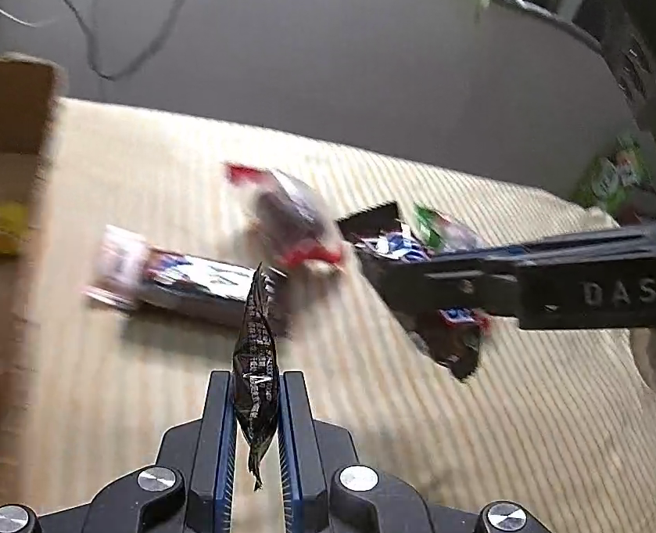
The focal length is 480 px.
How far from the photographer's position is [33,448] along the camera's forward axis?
13.6cm

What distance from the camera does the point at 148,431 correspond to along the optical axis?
6.36 inches

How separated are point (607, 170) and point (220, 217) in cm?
96.0

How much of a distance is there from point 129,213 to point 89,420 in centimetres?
12.7

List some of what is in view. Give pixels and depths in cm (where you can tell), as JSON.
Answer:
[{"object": "striped cloth", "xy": [501, 447], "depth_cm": 22.2}, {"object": "chocolate bar", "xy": [181, 279], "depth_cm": 20.1}, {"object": "red-edged clear packet", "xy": [294, 220]}, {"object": "small dark snack packet", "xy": [256, 361], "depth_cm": 11.3}]

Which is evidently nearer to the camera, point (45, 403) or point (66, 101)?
point (45, 403)

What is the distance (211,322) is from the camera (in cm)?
21.2

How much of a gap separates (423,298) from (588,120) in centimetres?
91.3

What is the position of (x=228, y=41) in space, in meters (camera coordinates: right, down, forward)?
(-0.129, -0.313, 0.606)

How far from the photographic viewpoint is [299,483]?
0.081 meters

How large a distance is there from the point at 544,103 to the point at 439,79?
9.57 inches

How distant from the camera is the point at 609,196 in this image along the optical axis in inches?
36.01

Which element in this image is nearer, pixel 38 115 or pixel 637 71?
pixel 637 71

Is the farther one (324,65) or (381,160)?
(324,65)

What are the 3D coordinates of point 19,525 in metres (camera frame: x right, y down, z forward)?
(-0.047, 0.042, 0.057)

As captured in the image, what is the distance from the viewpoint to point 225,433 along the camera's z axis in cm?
9.3

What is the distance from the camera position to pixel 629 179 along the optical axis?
2.848ft

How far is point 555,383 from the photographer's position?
277mm
